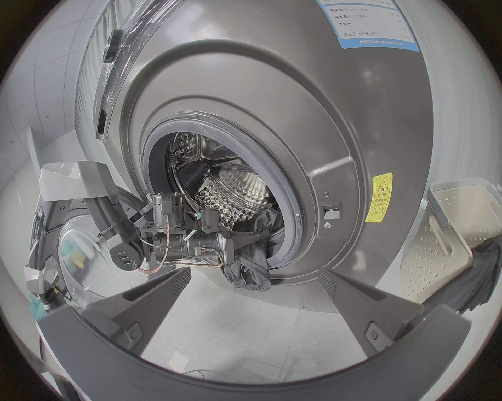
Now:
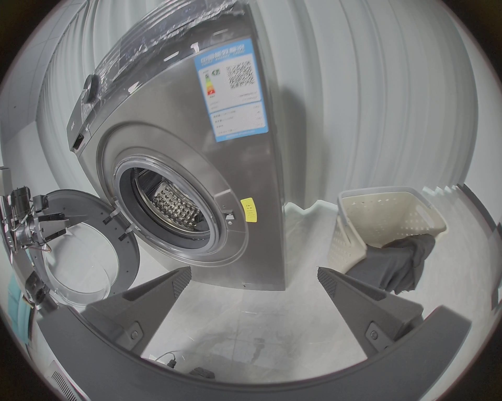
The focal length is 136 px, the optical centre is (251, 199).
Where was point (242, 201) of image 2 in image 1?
[375, 180]
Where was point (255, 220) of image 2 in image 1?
[380, 219]
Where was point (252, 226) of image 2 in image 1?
[368, 231]
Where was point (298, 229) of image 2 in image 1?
hidden
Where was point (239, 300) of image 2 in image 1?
[292, 321]
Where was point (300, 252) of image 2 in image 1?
hidden
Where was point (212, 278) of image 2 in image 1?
[262, 294]
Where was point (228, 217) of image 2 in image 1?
[328, 215]
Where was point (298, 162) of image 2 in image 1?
hidden
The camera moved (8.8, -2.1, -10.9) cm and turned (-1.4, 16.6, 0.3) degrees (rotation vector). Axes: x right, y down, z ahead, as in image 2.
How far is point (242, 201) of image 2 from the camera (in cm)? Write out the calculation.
Same point in image 1: (375, 180)
Lens distortion: too large to triangulate
Estimated depth ≈ 22.4 cm
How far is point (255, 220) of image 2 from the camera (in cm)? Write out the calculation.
Same point in image 1: (380, 219)
Lens distortion: too large to triangulate
Estimated depth ≈ 24.8 cm
